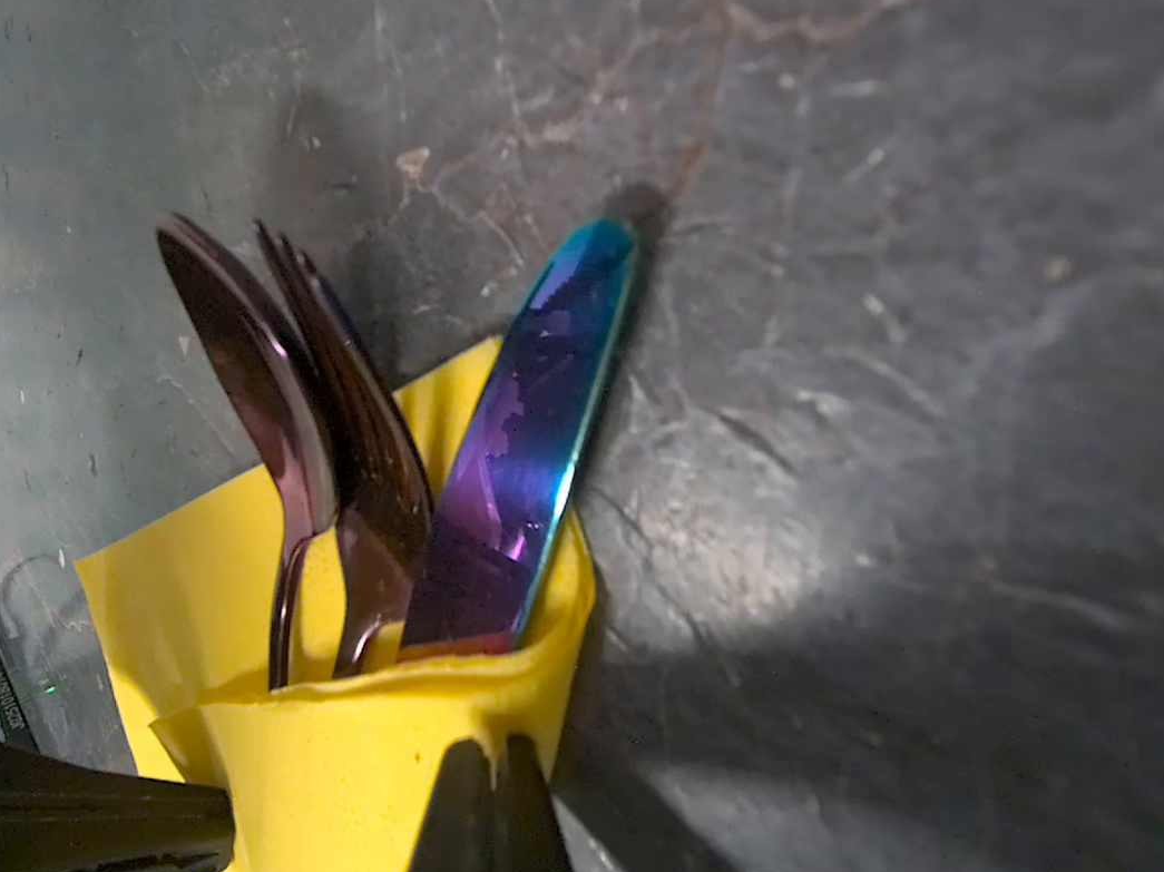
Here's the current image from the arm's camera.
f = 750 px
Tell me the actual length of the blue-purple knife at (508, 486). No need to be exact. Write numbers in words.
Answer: Fifty-five millimetres.
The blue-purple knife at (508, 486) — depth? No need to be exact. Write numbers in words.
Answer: Eighty-eight millimetres.
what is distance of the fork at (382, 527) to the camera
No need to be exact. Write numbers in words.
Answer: One hundred nine millimetres.
